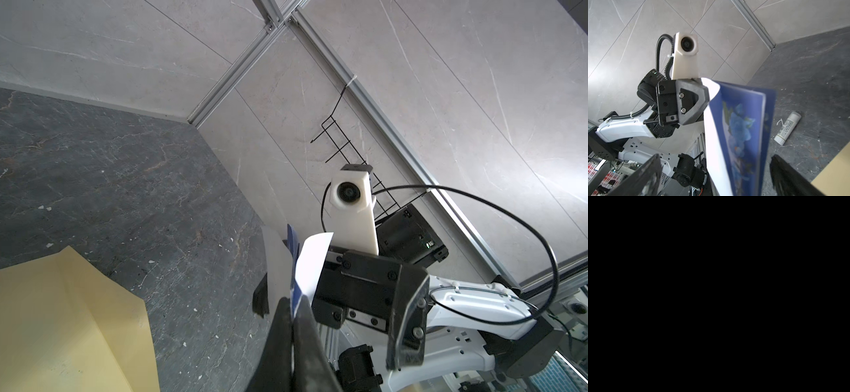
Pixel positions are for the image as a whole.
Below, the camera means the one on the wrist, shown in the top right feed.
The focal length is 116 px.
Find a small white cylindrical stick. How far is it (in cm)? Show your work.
Location: (787, 128)
Endpoints: (777, 143), (797, 113)
Apparent size = sqrt((797 - 777)**2 + (143 - 113)**2) = 36 px
True size ~ 9.8 cm
Depth = focal length * true size / apparent size = 116 * 9.8 / 36 = 31.6 cm
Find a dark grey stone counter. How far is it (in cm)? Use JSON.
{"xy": [826, 61], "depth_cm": 37.6}
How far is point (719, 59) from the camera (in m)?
0.733
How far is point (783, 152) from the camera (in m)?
0.316
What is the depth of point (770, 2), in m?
0.563
